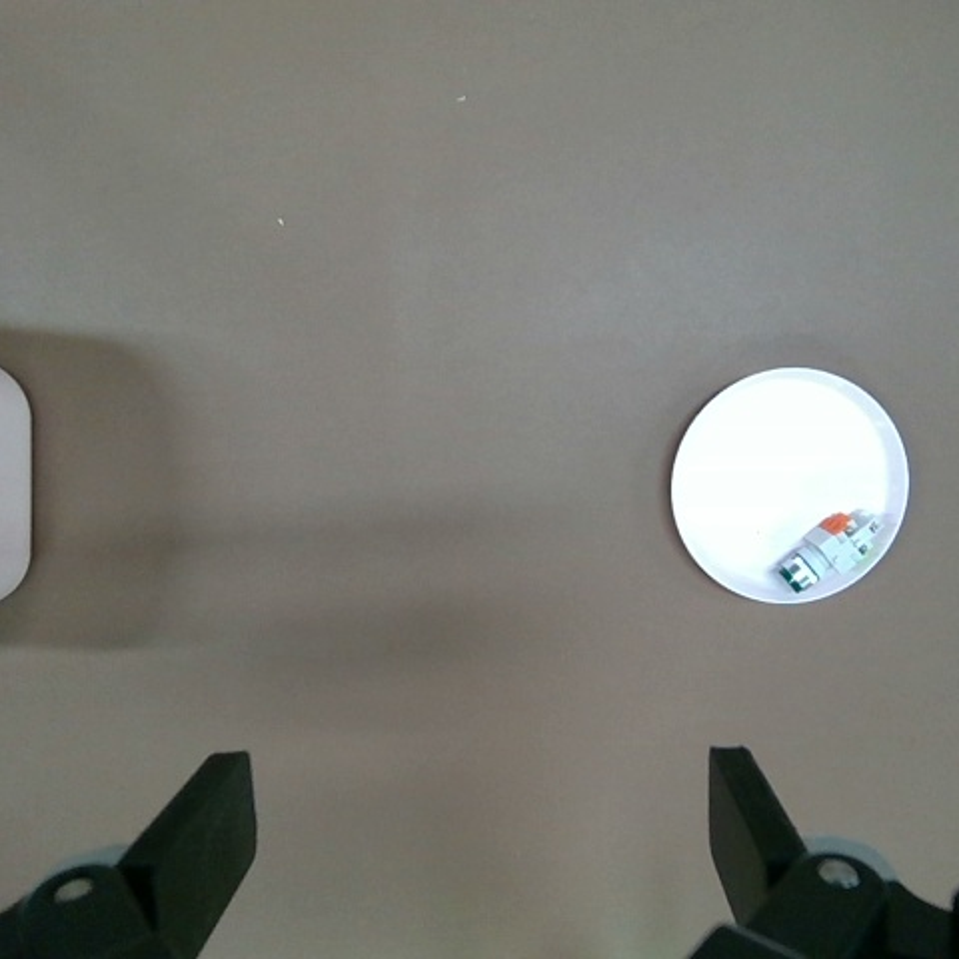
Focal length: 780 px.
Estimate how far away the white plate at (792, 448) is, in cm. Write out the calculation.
Actual span: about 18.4 cm
Edges: (672, 485), (908, 485)
Span in pixels = 908 - 672 = 236 px
Distance = focal length * actual span / span in pixels = 780 * 18.4 / 236 = 60.8 cm
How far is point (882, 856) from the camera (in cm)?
65.1
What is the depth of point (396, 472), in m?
0.62
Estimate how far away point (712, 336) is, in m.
0.60
